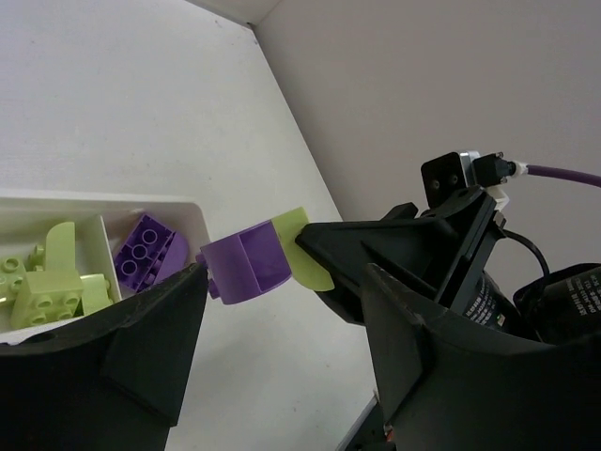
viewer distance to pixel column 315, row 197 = 658 mm
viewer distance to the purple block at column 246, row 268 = 174 mm
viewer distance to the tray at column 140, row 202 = 308 mm
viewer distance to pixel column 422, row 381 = 80 mm
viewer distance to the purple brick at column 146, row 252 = 327 mm
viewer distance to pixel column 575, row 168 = 526 mm
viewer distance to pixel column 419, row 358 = 81 mm
